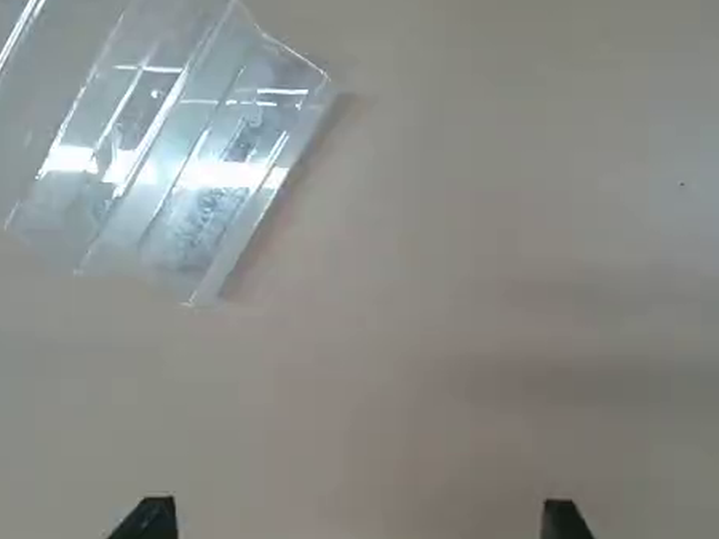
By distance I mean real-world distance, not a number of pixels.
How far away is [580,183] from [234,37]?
14.00 inches

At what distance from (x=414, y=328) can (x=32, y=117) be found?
1.336 feet

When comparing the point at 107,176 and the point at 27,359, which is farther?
the point at 27,359

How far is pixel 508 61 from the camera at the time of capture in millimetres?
586

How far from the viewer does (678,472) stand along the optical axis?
59.5cm

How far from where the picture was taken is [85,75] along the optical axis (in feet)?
1.94

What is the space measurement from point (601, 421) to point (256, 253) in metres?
0.38

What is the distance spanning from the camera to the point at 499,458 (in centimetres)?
61.1

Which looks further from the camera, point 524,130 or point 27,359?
point 27,359

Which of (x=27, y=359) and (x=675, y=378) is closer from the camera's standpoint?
(x=675, y=378)

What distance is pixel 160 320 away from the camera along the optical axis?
0.63 metres

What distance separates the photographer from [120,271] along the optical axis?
0.63 meters

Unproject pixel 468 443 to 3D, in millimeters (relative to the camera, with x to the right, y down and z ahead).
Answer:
(111, 177, 613)

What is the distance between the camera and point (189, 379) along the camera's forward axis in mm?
634

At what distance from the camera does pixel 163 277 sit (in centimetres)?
62.9

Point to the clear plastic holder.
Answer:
[123, 154]

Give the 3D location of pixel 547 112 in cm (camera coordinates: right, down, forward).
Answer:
(17.8, -14.8, 58.6)

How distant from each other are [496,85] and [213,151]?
275 millimetres
